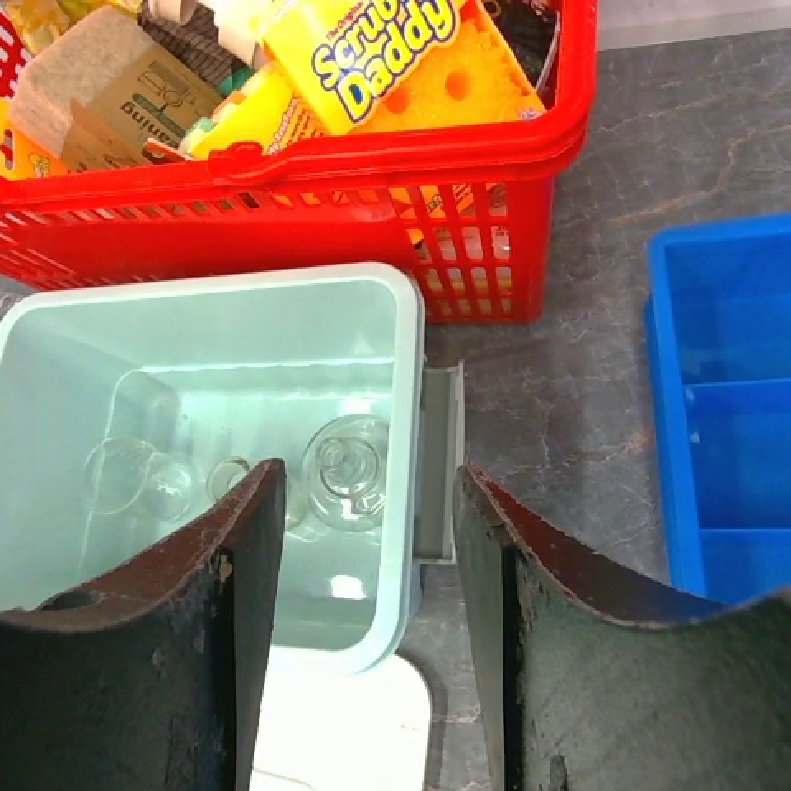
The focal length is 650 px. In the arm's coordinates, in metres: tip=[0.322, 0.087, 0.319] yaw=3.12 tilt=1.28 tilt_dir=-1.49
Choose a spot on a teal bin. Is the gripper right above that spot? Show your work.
Teal bin: pixel (211, 369)
Where the gripper would land: (515, 586)
Gap right in the image ≈ -0.211 m
Gap up in the image ≈ 0.163 m
Image right, in the arm's axes = (cos(yaw), sin(yaw)) = (cos(3.12), sin(3.12)) = (-1.000, 0.022)
Image up, in the arm's axes = (-sin(yaw), cos(yaw)) = (-0.022, -1.000)
Move = gap right × image right + gap up × image up = -0.211 × (-1.000, 0.022) + 0.163 × (-0.022, -1.000) = (0.207, -0.168) m
Target = tip + move = (0.322, 0.087) + (0.207, -0.168) = (0.529, -0.081) m
Distance to move = √(0.207² + (-0.168)²) = 0.267 m
Lined up (within 0.02 m)? 0.267 ≥ 0.02, so no
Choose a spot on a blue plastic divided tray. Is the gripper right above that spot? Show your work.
Blue plastic divided tray: pixel (776, 313)
Where the gripper would land: (515, 586)
Gap right in the image ≈ 0.185 m
Gap up in the image ≈ 0.164 m
Image right, in the arm's axes = (cos(yaw), sin(yaw)) = (cos(3.12), sin(3.12)) = (-1.000, 0.022)
Image up, in the arm's axes = (-sin(yaw), cos(yaw)) = (-0.022, -1.000)
Move = gap right × image right + gap up × image up = 0.185 × (-1.000, 0.022) + 0.164 × (-0.022, -1.000) = (-0.189, -0.160) m
Target = tip + move = (0.322, 0.087) + (-0.189, -0.160) = (0.133, -0.073) m
Distance to move = √((-0.189)² + (-0.160)²) = 0.248 m
Lined up (within 0.02 m)? 0.248 ≥ 0.02, so no
